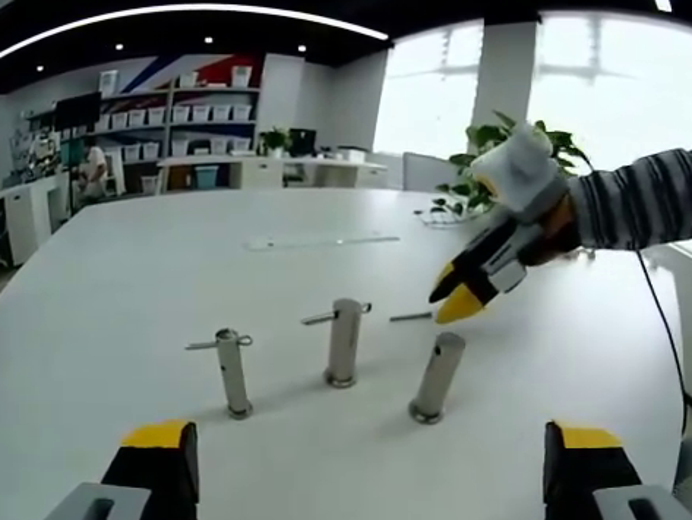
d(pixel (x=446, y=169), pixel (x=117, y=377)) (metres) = 1.87
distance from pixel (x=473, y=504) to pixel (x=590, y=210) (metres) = 0.25
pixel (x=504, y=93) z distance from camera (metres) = 2.38
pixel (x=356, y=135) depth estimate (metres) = 4.94
